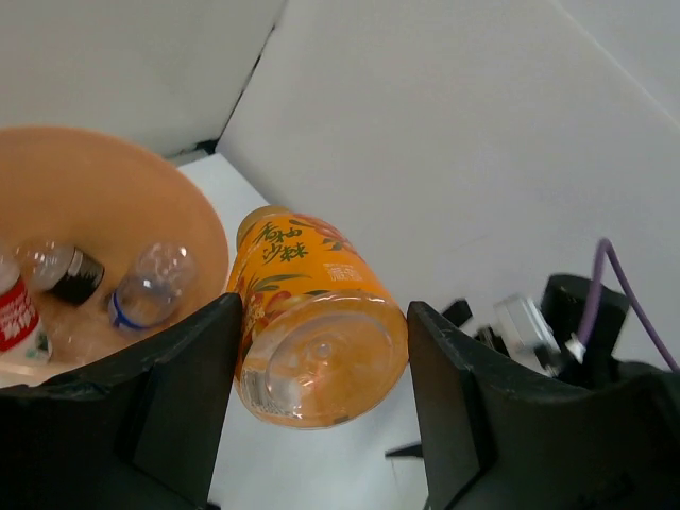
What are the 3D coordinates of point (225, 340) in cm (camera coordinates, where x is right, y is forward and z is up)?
(-3.5, 12.8, -2.5)

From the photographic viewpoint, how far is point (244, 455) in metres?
0.537

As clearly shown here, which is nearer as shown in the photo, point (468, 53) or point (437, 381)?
point (437, 381)

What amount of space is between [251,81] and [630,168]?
630mm

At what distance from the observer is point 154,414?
0.080 m

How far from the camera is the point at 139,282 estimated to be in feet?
1.280

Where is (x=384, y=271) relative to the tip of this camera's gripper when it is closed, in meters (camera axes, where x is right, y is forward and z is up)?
(0.090, 0.648, -0.007)

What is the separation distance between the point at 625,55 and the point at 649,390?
60.3cm

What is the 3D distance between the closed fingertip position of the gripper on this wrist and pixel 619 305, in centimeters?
31.9

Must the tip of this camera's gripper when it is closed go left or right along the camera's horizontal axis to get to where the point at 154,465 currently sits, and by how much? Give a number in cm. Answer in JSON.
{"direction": "left", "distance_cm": 3.0}

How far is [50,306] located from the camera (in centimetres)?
45.3

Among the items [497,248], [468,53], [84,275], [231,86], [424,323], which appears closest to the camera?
[424,323]

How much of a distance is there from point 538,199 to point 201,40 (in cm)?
54.3

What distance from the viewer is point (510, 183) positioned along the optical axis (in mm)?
619

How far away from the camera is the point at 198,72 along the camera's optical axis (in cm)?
65.6

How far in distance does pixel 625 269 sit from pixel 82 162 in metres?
0.687

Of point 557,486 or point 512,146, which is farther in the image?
point 512,146

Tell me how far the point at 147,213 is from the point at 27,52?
20.2 cm

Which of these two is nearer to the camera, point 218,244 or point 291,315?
point 291,315

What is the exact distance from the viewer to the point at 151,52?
0.551m

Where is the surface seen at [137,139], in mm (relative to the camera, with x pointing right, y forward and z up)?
(-331, 678, 195)

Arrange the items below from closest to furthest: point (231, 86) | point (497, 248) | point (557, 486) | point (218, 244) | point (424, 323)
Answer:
point (557, 486)
point (424, 323)
point (218, 244)
point (497, 248)
point (231, 86)

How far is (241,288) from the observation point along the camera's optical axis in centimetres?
15.5

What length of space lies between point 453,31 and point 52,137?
0.507 meters

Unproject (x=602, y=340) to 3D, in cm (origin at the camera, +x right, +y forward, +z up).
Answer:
(22.8, 35.9, -7.1)

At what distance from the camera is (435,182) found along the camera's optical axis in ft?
2.220

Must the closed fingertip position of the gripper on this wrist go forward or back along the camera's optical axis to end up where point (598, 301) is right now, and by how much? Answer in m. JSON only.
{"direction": "forward", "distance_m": 0.202}
